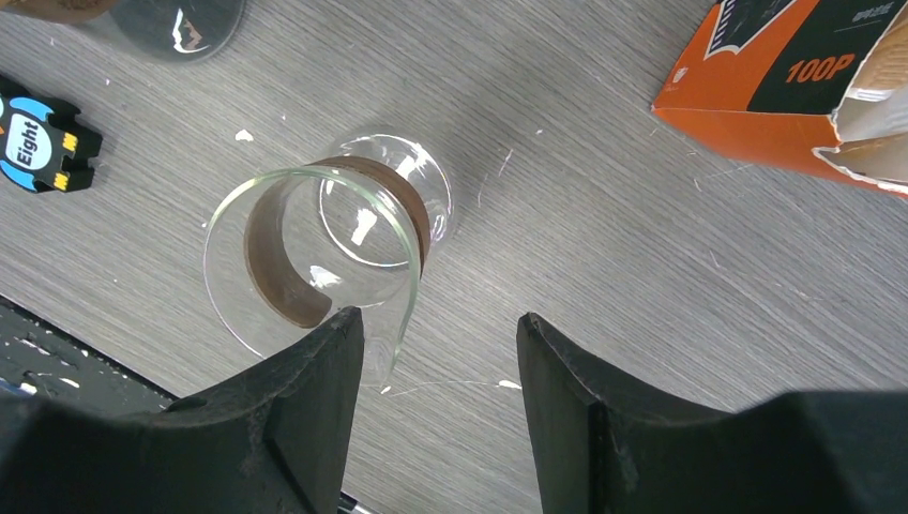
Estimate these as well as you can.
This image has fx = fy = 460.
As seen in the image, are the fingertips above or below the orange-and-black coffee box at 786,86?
below
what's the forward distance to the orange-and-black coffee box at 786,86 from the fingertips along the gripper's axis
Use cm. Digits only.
5.8
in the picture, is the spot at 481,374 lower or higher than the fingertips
lower
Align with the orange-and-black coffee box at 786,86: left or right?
right
